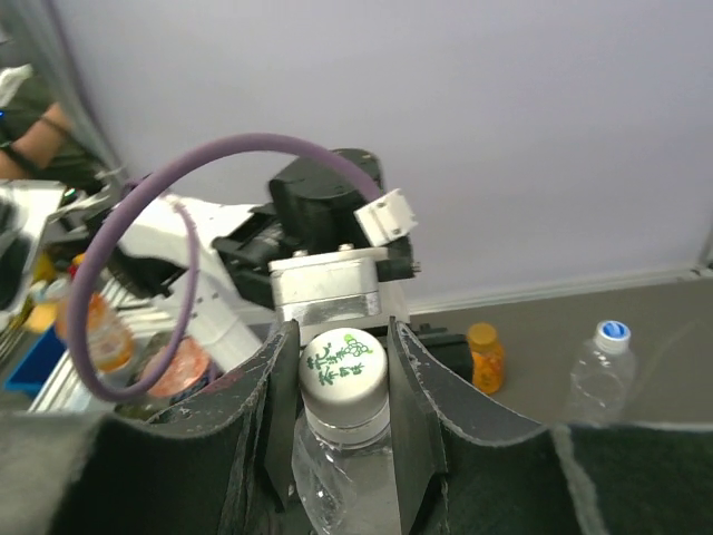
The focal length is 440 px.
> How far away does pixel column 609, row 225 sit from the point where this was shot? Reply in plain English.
78.8 cm from the camera.
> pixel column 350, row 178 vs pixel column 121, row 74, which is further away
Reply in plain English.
Pixel column 121, row 74, I'd say.
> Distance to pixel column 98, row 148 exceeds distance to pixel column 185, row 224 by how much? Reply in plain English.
It's 28.9 cm deeper.
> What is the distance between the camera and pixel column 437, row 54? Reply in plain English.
Maybe 60.7 cm.
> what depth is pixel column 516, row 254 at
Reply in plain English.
About 83.7 cm.
